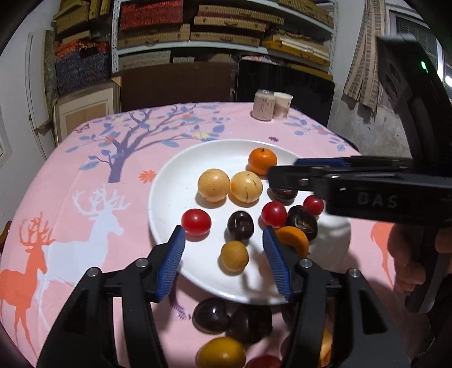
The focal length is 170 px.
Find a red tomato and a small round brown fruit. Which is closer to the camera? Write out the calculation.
Red tomato: at (197, 222), depth ~ 16.9 cm
Small round brown fruit: at (214, 183), depth ~ 20.4 cm
Depths: 16.9 < 20.4
Closer: red tomato
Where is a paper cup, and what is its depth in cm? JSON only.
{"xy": [283, 98], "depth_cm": 47.4}
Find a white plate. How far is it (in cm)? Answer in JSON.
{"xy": [173, 194], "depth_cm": 21.5}
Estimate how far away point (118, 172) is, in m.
0.261
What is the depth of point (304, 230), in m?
0.175
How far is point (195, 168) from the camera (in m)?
0.259
